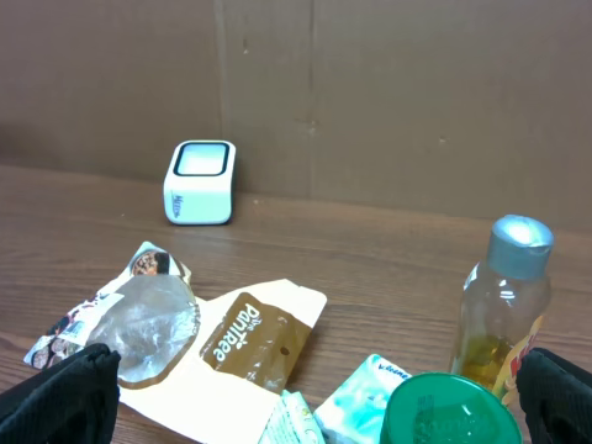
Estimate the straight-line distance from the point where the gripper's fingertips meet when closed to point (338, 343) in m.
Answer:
0.273

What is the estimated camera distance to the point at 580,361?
0.326 m

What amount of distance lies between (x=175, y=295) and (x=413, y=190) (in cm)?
39.7

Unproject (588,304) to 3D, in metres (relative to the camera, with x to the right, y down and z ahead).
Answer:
(0.310, 0.087, 0.397)

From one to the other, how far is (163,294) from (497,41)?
49.1 cm

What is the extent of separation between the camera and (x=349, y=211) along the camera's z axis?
608 mm

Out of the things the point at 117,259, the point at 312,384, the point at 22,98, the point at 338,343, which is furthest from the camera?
the point at 22,98

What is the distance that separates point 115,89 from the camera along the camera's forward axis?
0.683 meters

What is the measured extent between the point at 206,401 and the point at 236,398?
1.8cm

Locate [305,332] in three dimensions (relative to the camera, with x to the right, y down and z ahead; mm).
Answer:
(8, 89, 324)

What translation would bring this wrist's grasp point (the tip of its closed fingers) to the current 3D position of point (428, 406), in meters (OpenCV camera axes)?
(0.060, 0.060, 0.105)

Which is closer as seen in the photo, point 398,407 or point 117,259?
point 398,407

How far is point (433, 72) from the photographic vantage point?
52.6cm

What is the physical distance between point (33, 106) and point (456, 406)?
0.832 meters

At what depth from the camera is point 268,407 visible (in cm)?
26.0

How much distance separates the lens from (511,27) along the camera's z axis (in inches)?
18.82

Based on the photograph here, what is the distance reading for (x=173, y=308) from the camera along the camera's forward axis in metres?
0.315

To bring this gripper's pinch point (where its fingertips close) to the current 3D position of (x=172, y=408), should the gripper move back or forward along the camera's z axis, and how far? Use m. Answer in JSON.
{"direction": "forward", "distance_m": 0.167}

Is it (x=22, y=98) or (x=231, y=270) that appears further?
(x=22, y=98)

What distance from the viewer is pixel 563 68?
1.569 feet

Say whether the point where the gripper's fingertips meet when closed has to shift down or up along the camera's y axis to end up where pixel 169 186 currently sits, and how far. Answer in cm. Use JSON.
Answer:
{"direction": "up", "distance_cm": 8.1}

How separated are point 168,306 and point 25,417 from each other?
258mm

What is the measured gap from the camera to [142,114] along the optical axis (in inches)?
27.03

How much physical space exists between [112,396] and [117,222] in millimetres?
526

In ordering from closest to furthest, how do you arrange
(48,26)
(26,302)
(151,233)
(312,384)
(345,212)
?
(312,384) → (26,302) → (151,233) → (345,212) → (48,26)

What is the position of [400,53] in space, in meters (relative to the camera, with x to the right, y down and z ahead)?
(0.142, -0.228, 0.529)

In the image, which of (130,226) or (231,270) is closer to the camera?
(231,270)
